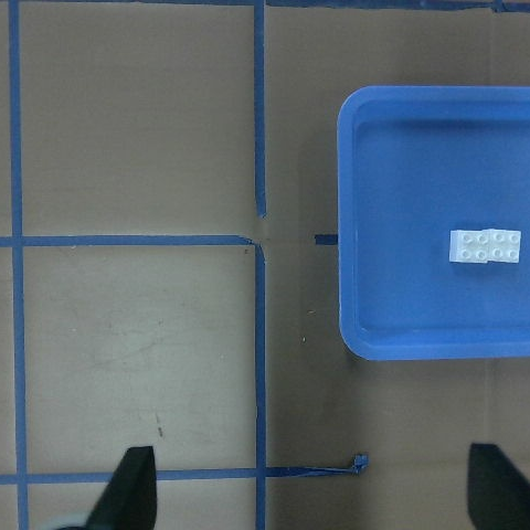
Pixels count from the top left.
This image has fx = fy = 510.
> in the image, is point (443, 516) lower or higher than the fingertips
lower
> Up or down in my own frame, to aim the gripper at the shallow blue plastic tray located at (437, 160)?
up
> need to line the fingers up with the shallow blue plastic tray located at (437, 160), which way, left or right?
right
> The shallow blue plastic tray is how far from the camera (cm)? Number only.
52.9
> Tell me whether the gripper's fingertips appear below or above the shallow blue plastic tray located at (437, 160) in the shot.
below
